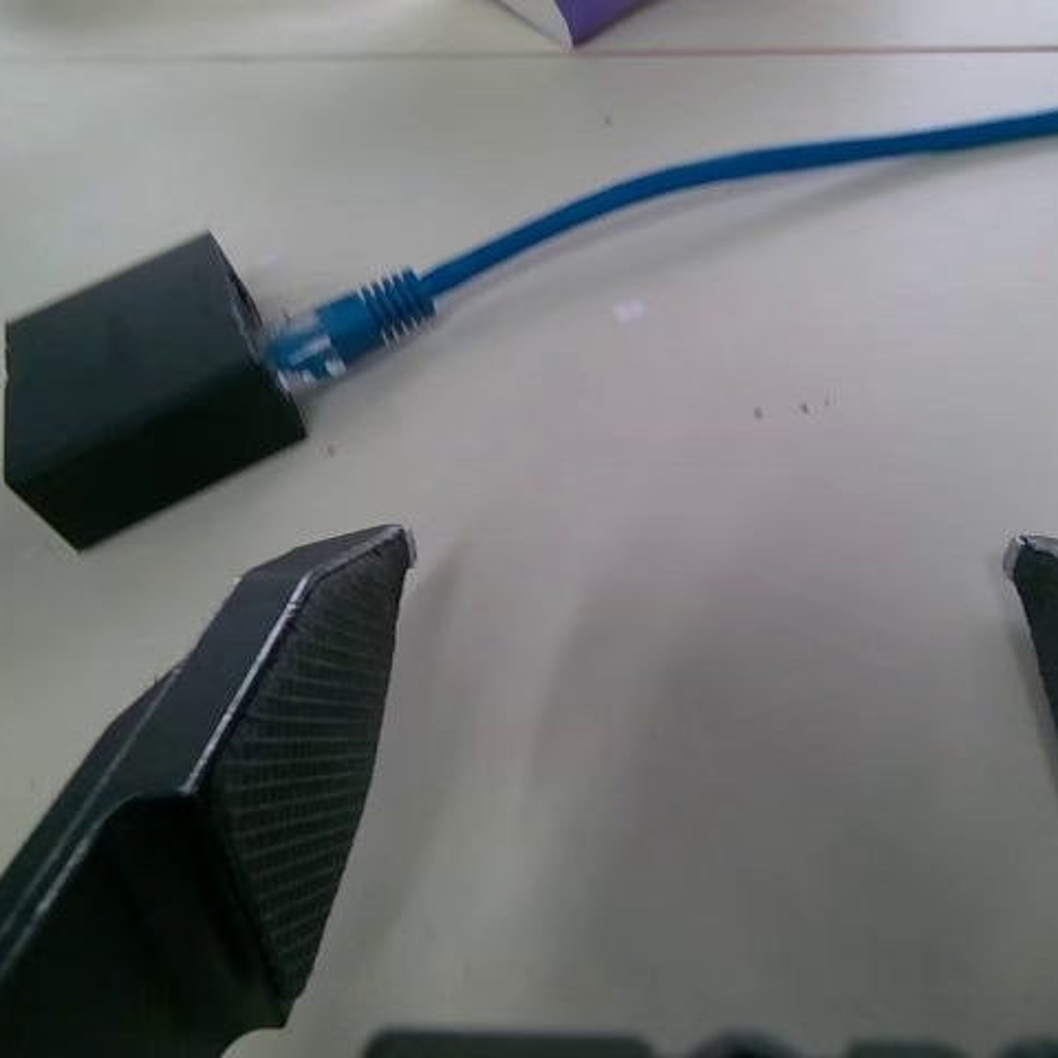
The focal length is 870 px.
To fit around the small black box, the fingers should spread 42 mm.
